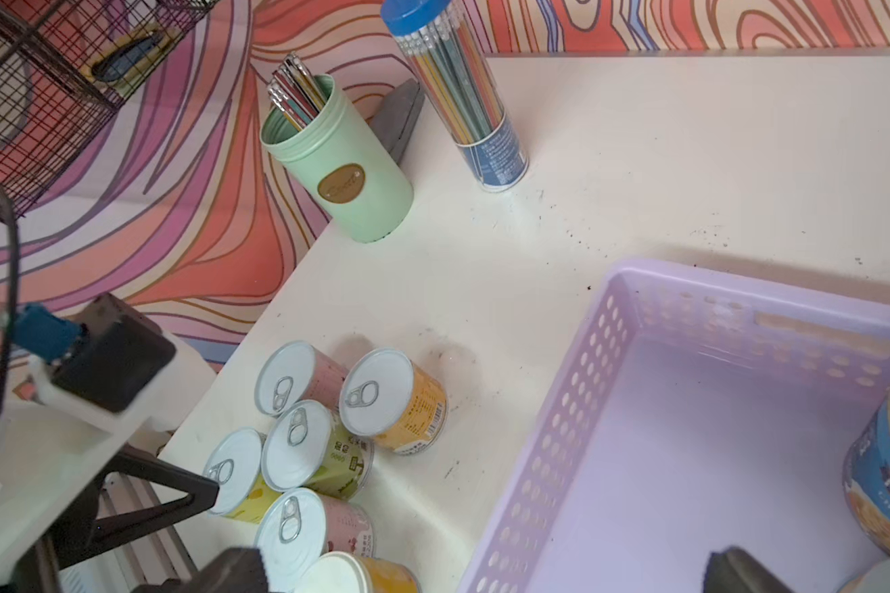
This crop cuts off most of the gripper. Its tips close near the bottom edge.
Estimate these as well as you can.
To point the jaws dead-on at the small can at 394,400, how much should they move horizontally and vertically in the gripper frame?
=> The in-plane displacement from the gripper axis to the small can at 394,400 amounts to 8.4 centimeters to the left and 14.1 centimeters down.
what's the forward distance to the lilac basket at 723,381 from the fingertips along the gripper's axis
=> About 22.2 centimeters.
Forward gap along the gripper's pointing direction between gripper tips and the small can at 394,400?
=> About 24.9 centimeters, forward only.
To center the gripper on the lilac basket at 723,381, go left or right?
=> Right.
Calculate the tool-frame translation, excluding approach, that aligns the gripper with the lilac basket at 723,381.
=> Move 17.0 centimeters to the right and 10.3 centimeters down.
